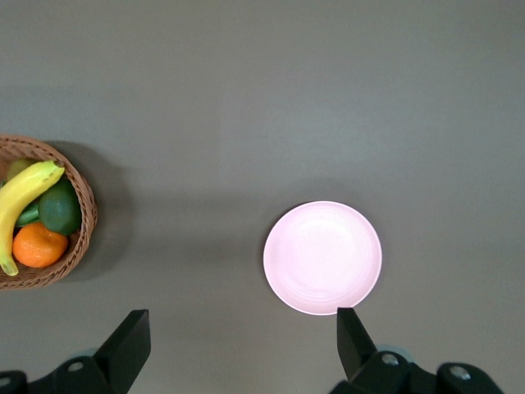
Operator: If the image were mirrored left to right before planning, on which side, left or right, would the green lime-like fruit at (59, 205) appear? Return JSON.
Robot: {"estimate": "right"}
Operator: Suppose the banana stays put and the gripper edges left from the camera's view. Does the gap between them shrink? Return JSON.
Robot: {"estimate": "yes"}
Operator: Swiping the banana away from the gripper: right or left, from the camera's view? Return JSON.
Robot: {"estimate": "left"}
